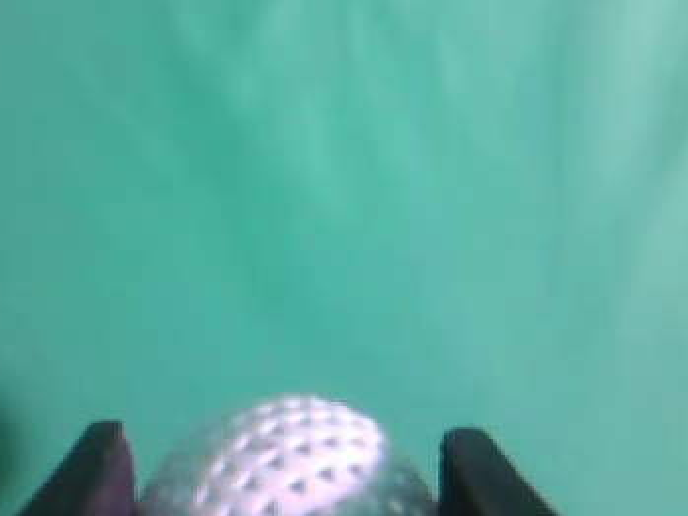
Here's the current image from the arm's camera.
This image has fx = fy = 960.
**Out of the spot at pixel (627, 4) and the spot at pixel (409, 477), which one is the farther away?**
spot at pixel (627, 4)

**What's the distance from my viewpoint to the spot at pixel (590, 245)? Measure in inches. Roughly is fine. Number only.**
8

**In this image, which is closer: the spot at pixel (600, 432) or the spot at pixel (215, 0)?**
spot at pixel (215, 0)

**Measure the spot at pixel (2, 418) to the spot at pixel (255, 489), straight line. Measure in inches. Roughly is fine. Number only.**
4

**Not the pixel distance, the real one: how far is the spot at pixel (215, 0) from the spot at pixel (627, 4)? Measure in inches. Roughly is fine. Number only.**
3

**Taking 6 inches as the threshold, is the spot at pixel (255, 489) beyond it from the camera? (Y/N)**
N.

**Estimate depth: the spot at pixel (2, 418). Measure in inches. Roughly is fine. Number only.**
8

